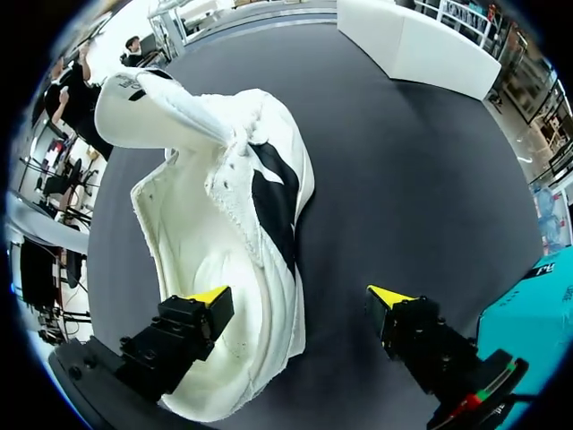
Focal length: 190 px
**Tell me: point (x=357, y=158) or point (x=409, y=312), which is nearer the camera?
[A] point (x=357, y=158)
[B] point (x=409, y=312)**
B

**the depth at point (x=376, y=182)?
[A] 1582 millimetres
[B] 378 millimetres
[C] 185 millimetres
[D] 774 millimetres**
C

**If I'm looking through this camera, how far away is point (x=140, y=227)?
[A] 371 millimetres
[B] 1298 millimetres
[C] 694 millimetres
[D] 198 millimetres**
D

